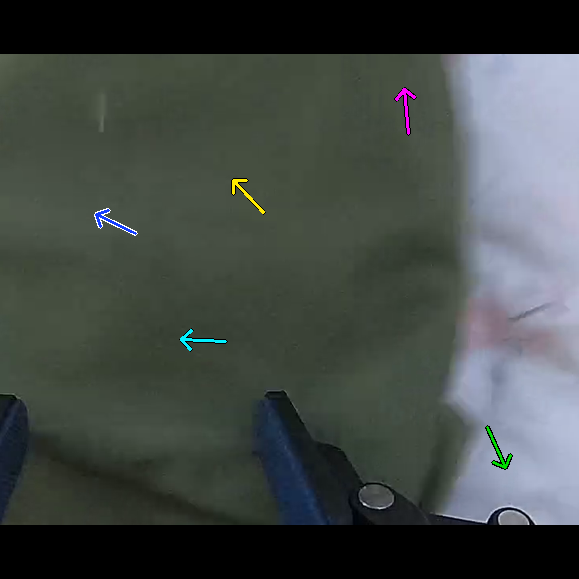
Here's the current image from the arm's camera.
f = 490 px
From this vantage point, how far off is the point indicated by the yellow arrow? 5.5 in or so.
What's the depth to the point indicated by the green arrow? Looks like 6.0 in.
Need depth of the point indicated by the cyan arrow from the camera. Depth: 5.2 in.
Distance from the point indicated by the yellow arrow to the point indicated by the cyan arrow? I'd say 1.9 in.
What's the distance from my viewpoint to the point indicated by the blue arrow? Maybe 5.4 in.
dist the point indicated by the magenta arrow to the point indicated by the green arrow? About 5.0 in, straight-line.
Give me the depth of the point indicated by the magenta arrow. 5.7 in, roughly.
